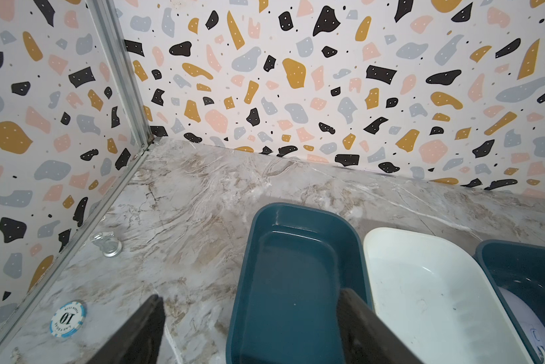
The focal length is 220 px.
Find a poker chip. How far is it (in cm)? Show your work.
Location: (67, 318)
Endpoints: (59, 308), (77, 330)
Size in pixels = √((77 - 59)² + (330 - 308)²) = 28 px
Physical size ≈ 4.0 cm
Distance = focal length · physical size / size in pixels = 220 · 4.0 / 28 = 31.4 cm
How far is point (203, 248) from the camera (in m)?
0.381
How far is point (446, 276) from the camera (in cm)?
34.5
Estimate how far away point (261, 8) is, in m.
0.385
